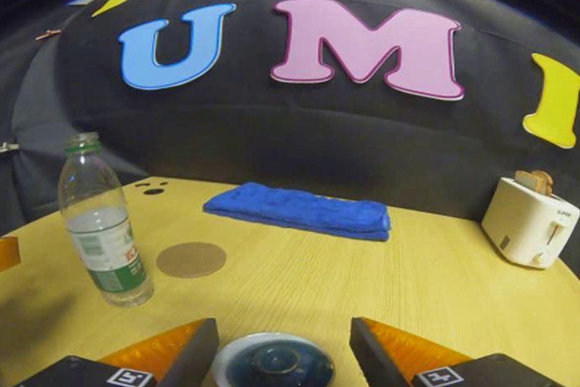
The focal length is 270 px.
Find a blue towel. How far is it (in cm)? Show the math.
Pixel: (288, 208)
Edges: (214, 196), (390, 224)
Size in pixels = sqrt((390 - 214)^2 + (224 - 196)^2) = 178 px
Physical size ≈ 36.7 cm
Distance = focal length * physical size / size in pixels = 270 * 36.7 / 178 = 55.7 cm
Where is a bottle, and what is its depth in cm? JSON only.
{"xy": [92, 202], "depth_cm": 19.0}
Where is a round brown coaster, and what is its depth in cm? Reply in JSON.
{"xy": [188, 260], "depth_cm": 38.0}
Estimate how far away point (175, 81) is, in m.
0.509
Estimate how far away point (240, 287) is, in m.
0.333
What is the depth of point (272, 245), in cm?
43.4
